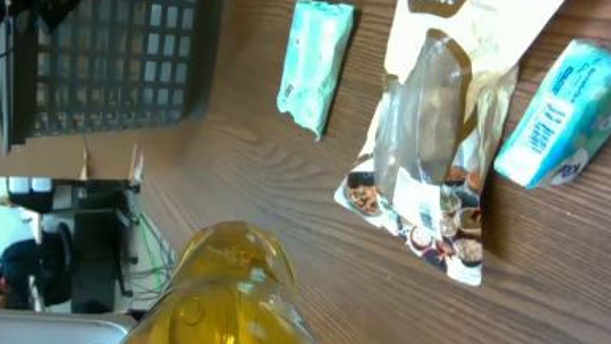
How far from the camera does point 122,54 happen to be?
63.8 cm

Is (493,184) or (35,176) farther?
(35,176)

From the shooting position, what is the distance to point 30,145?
913 millimetres

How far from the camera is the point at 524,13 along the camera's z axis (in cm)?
30.0

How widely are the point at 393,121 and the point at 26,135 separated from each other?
46.9cm

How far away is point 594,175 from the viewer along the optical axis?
0.31 m

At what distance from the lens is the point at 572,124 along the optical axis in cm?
27.1

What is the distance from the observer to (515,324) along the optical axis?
0.35m

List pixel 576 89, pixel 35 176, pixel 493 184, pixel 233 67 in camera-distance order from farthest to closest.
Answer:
pixel 35 176 → pixel 233 67 → pixel 493 184 → pixel 576 89

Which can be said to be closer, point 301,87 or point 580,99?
point 580,99

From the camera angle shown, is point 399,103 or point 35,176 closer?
point 399,103

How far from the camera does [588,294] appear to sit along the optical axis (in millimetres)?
311

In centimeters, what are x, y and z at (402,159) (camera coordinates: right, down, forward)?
(6.6, -0.8, 37.1)

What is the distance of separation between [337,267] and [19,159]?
0.71m

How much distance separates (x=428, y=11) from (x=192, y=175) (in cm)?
53.8

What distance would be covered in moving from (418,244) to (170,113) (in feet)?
1.53

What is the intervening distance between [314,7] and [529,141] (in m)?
0.26

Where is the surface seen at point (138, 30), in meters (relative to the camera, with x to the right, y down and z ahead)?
(-0.214, -0.181, 0.640)

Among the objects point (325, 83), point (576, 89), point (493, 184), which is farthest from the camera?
point (325, 83)

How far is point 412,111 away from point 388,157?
0.05 m

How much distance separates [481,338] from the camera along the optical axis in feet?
1.20

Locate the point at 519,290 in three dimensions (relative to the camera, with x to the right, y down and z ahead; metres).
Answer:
(0.134, 0.076, 0.345)

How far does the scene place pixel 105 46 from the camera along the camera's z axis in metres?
0.62
